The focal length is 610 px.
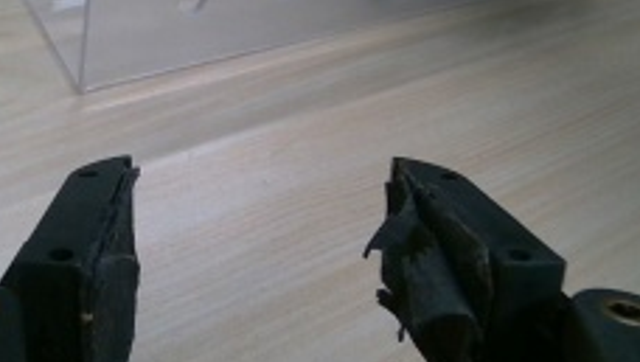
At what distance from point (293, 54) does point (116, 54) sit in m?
0.079

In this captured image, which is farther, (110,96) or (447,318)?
(110,96)

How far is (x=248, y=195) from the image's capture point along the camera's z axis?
0.195 metres

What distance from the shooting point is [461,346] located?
0.082 m

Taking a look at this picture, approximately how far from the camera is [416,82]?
0.856 feet

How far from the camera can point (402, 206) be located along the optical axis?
10.3 centimetres

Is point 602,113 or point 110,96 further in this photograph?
point 602,113

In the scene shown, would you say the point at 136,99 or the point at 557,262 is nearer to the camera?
the point at 557,262

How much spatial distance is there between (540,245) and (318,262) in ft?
0.369

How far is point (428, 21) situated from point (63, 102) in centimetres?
17.3

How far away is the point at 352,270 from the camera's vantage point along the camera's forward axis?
7.58 inches

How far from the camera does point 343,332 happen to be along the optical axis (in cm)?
17.8

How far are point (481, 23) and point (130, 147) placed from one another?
0.190 metres

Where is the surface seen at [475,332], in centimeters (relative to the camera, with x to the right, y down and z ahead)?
(1.9, 1.9, 8.0)

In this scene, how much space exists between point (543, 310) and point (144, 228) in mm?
122

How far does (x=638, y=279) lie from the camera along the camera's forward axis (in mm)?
235

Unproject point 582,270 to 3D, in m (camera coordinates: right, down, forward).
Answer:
(0.088, 0.031, 0.228)

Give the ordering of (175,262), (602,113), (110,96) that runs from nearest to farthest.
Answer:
(175,262) → (110,96) → (602,113)

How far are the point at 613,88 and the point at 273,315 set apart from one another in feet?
0.708

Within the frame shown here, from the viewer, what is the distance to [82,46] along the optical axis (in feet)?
0.575

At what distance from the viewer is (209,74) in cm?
22.1

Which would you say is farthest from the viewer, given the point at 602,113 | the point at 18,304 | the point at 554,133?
the point at 602,113

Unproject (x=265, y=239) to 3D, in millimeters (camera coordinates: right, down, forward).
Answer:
(-17, 18, 187)
